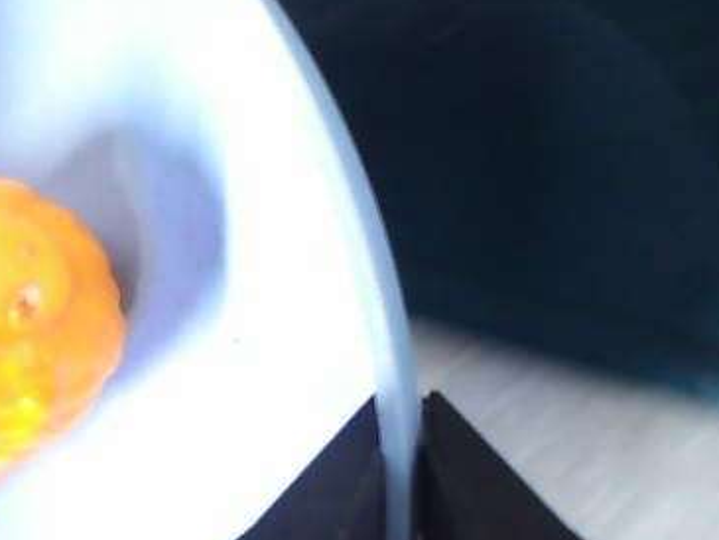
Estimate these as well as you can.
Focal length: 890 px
the plate @ [207, 131] or the spot at [666, 172] in front: The plate @ [207, 131].
the spot at [52, 535] depth estimate: 19.8 centimeters.
sensor-to-spot at [499, 274] distance: 19.9 centimeters.
the spot at [113, 485] depth estimate: 18.4 centimeters.
foreground pick, the spot at [154, 509] vs the spot at [312, 200]: The spot at [312, 200].
the spot at [454, 349] z distance from camera: 21.0 centimeters.
line length the spot at [666, 172] to the plate @ [207, 131]: 9.2 centimeters.
